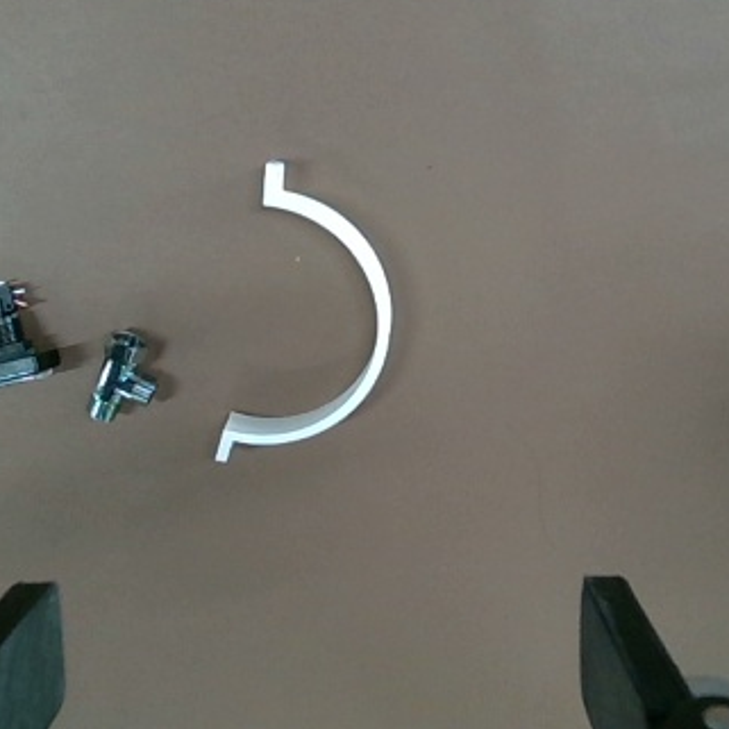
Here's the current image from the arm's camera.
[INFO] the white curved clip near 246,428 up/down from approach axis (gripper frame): Down 7.5 cm
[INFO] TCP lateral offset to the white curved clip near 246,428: Left 7.7 cm
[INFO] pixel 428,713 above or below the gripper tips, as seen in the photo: Below
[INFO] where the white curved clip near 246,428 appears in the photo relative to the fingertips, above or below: Above
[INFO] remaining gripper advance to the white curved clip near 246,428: 39.2 cm
